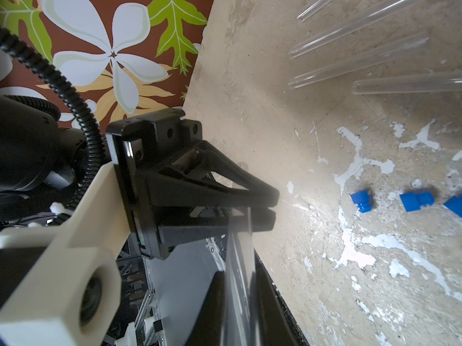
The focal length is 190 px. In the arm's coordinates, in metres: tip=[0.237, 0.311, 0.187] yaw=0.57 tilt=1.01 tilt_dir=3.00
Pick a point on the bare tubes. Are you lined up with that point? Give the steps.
Bare tubes: pixel (359, 59)
Where the gripper would land if lowered vertically: (367, 238)
Error right in the picture ≈ 0.009 m (measured in the arm's xy plane; from this camera angle, the point appears left of the landing spot)
Error up in the picture ≈ 0.182 m
Picture right, in the arm's axes = (cos(yaw), sin(yaw)) = (cos(0.57), sin(0.57)) = (0.842, 0.540)
Picture up, in the arm's axes = (-sin(yaw), cos(yaw)) = (-0.540, 0.842)
Move = error right * picture right + error up * picture up = 0.009 * (0.842, 0.540) + 0.182 * (-0.540, 0.842) = (-0.091, 0.158) m
Goal = tip + move = (0.237, 0.311) + (-0.091, 0.158) = (0.146, 0.469) m
Length of the move = sqrt((-0.091)^2 + 0.158^2) = 0.182 m
Lined up (within 0.02 m)? 0.182 >= 0.02, so no
